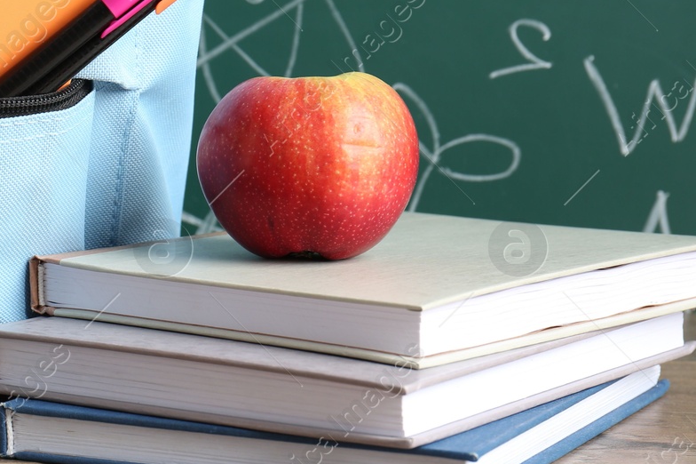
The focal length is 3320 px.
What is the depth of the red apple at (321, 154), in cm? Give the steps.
Edges: (196, 162), (419, 162)
Actual span ≈ 7.6 cm
Span in the image = 419 − 196 = 223 px
Distance from the camera = focal length × actual span ÷ span in the image = 3320 × 7.6 ÷ 223 = 113.1 cm
